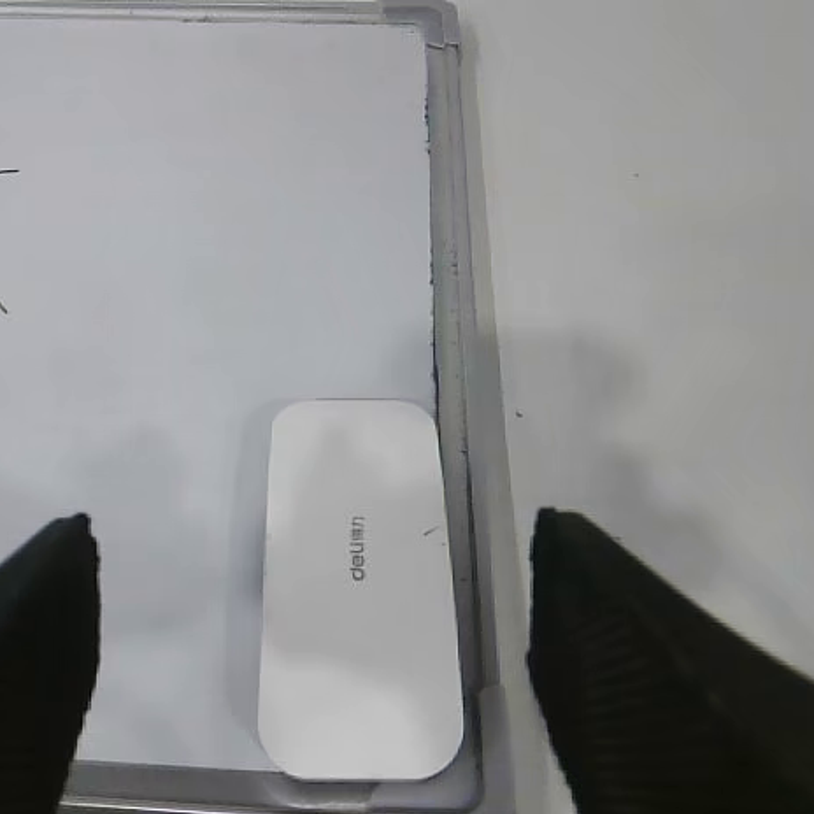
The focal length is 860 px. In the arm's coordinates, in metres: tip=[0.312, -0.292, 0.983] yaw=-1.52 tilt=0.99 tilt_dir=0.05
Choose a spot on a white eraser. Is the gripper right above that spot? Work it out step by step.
White eraser: at (360, 702)
Going straight down, the gripper lands at: (302, 755)
Error right in the image ≈ 0.018 m
Error up in the image ≈ 0.013 m
Image right, in the arm's axes = (cos(yaw), sin(yaw)) = (cos(-1.52), sin(-1.52)) = (0.051, -0.999)
Image up, in the arm's axes = (-sin(yaw), cos(yaw)) = (0.999, 0.051)
Move = error right × image right + error up × image up = 0.018 × (0.051, -0.999) + 0.013 × (0.999, 0.051) = (0.014, -0.017) m
New position = tip + move = (0.312, -0.292) + (0.014, -0.017) = (0.326, -0.309) m
Length of the move = √(0.014² + (-0.017)²) = 0.022 m
Lined up (within 0.02 m)? 0.022 ≥ 0.02, so no
